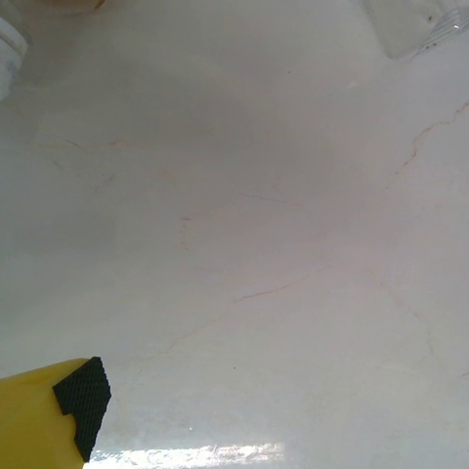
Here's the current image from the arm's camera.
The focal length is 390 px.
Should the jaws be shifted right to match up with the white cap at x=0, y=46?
No
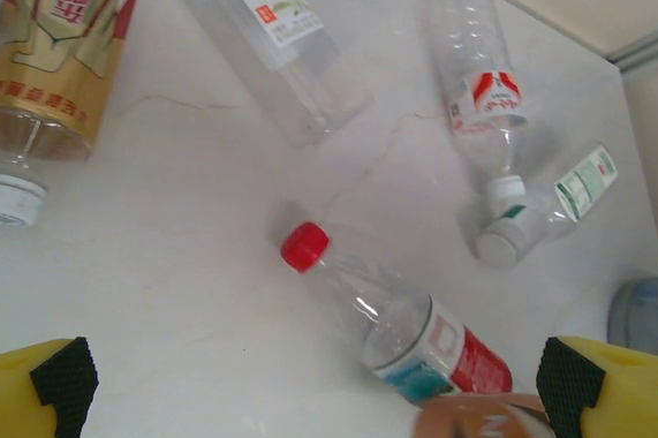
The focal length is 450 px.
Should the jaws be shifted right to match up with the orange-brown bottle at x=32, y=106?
No
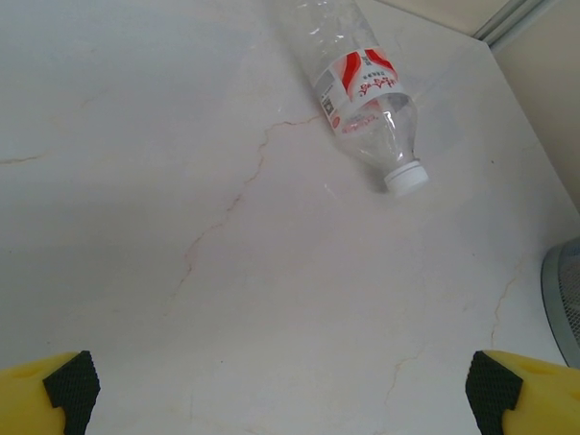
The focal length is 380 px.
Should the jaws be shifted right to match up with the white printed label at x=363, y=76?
Yes
